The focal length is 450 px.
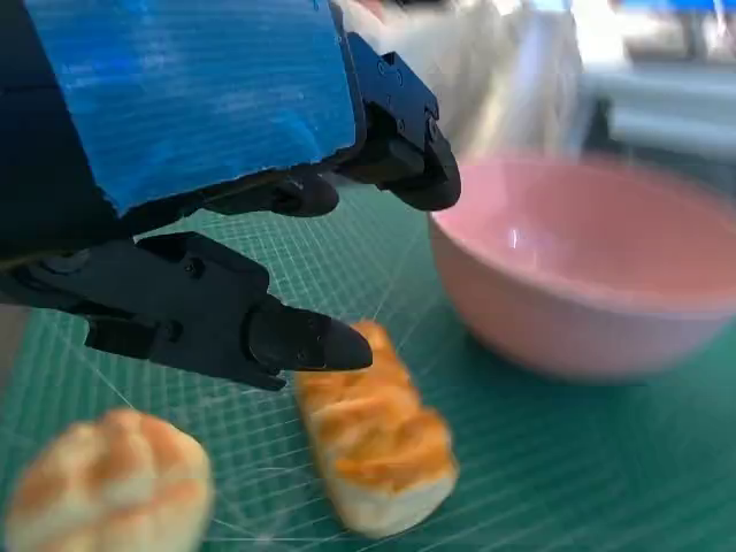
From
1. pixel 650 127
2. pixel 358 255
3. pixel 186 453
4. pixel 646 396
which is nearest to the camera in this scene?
pixel 186 453

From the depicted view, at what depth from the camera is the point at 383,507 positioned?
184mm

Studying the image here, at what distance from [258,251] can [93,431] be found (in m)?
0.228

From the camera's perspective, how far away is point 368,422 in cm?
20.4

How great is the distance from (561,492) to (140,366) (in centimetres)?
25.8

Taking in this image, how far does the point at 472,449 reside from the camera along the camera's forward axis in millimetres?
250

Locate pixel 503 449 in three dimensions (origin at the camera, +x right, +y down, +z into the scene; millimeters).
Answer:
(76, 95, 251)

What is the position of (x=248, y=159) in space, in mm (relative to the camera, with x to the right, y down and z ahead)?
(-16, -16, 61)

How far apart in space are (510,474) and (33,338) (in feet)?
1.028

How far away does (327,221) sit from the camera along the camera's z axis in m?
0.454

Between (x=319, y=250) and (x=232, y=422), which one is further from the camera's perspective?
(x=319, y=250)

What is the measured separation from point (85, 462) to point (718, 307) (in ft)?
0.913

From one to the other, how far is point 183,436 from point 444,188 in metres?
0.167

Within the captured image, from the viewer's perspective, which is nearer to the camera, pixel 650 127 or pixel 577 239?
pixel 577 239

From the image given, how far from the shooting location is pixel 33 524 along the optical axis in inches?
6.25

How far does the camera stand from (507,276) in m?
0.219

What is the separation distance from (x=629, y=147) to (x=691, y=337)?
854mm

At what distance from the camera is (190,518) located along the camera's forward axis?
184mm

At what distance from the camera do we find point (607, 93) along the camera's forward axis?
874 mm

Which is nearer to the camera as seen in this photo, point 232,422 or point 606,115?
point 232,422

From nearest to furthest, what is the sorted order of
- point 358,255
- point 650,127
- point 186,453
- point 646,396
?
1. point 186,453
2. point 646,396
3. point 358,255
4. point 650,127

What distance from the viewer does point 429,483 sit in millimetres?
188

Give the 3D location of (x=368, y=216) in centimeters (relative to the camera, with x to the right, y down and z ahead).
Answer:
(0.2, -6.4, 46.7)
